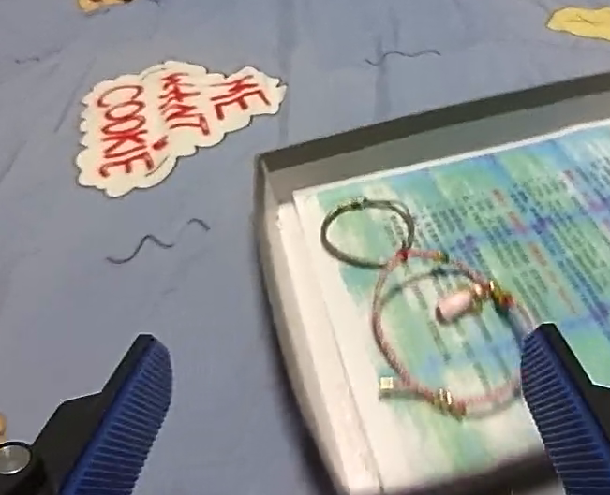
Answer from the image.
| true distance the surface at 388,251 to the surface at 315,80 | 17.6 cm |
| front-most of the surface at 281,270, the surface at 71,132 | The surface at 281,270 |
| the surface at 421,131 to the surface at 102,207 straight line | 18.9 cm |
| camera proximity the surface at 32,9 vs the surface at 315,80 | The surface at 315,80 |
